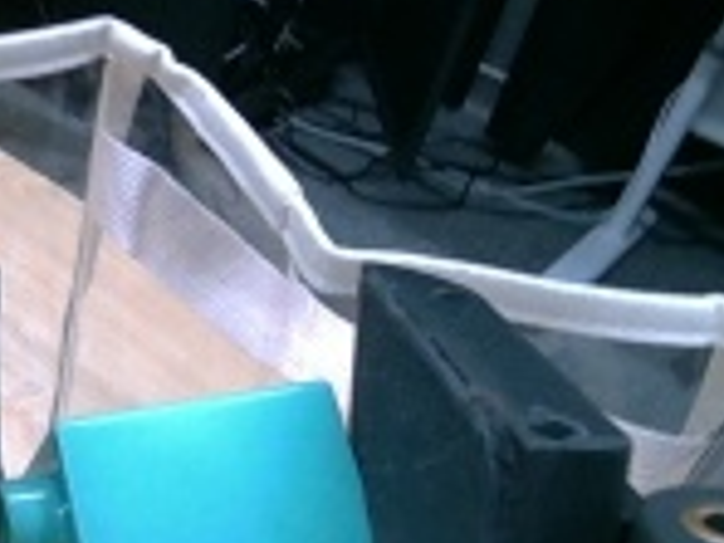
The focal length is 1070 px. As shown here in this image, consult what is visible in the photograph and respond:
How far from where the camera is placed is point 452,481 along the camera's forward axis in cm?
8.5

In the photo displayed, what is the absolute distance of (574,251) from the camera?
1.934 m

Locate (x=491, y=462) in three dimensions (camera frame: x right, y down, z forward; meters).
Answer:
(0.009, 0.013, 0.079)

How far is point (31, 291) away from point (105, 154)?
0.229 meters

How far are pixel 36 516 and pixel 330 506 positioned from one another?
27mm

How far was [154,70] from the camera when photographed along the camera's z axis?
26.1cm

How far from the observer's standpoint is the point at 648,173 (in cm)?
194.3

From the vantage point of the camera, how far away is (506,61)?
7.216 feet

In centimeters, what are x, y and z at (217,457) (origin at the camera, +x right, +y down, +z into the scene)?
(-1.3, 1.7, 9.9)

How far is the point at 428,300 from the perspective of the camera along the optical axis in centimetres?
9.8

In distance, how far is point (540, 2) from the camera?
2065 mm

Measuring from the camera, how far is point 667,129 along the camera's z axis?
1901 mm

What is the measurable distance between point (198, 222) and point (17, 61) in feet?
0.220

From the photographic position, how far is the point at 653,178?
6.383 ft

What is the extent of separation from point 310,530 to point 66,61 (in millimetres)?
184

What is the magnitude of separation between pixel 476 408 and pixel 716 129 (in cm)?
193.8

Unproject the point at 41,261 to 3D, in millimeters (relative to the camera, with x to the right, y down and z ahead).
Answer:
(-157, -5, 507)
